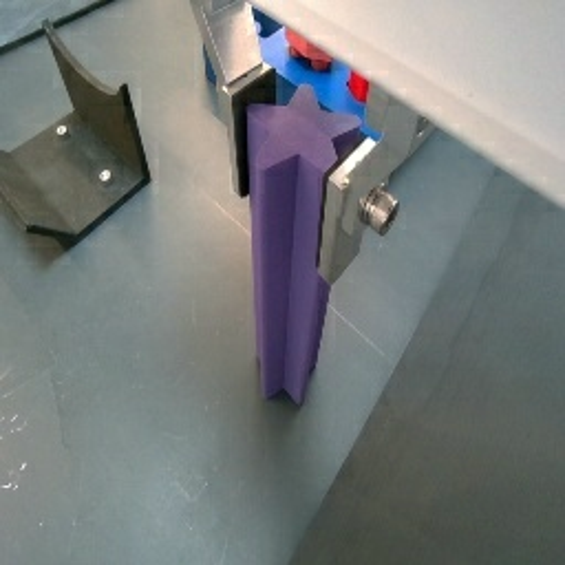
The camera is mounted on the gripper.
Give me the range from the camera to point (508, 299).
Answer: About 215 mm
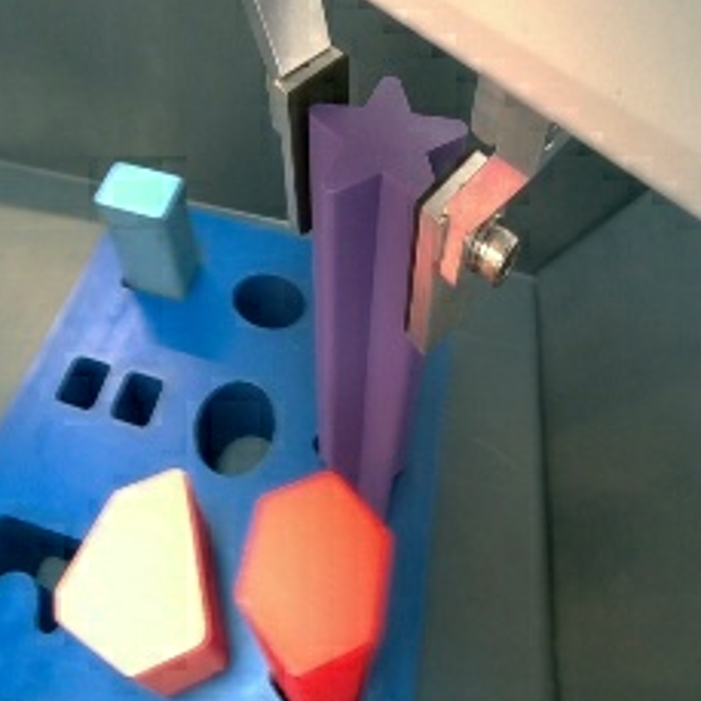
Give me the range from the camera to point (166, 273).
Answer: About 278 mm
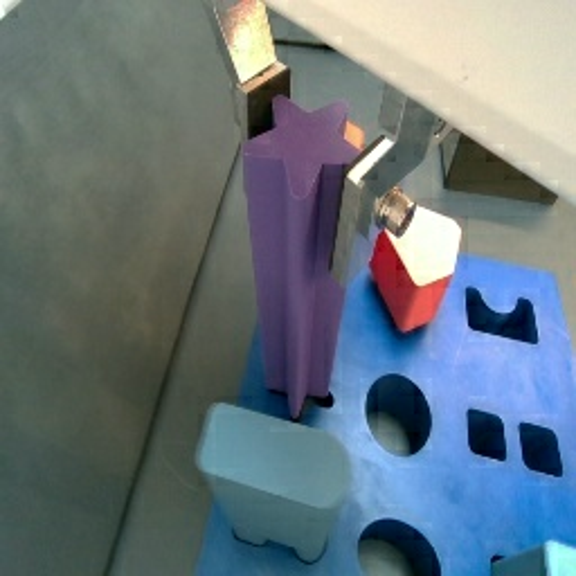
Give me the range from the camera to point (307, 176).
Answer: About 118 mm
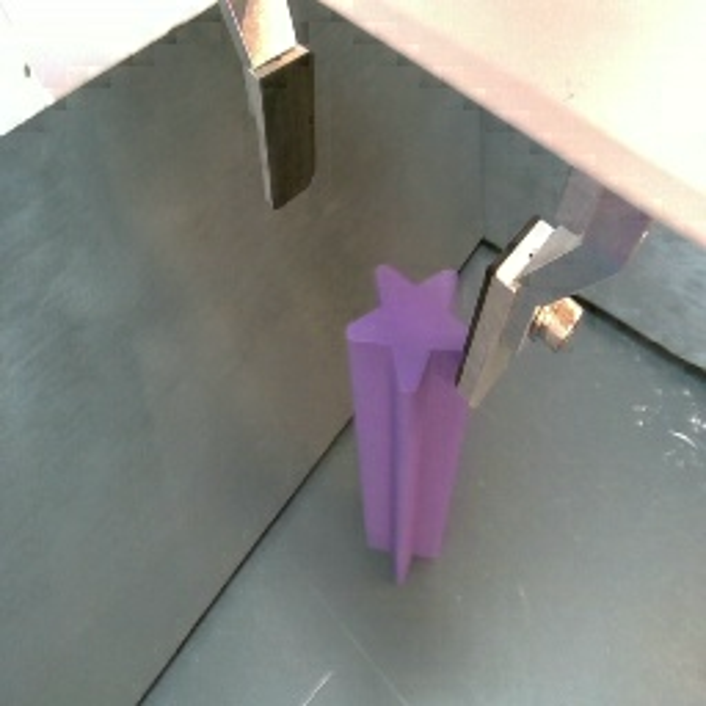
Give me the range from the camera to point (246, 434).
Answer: About 260 mm
